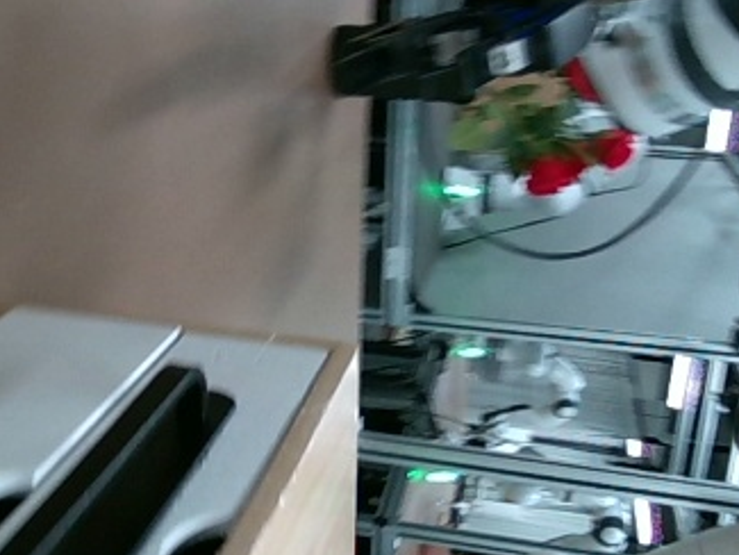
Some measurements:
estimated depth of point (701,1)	65.8 centimeters.
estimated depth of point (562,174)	112.7 centimeters.
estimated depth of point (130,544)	29.9 centimeters.
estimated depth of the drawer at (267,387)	40.3 centimeters.
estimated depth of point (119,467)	29.2 centimeters.
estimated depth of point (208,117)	75.1 centimeters.
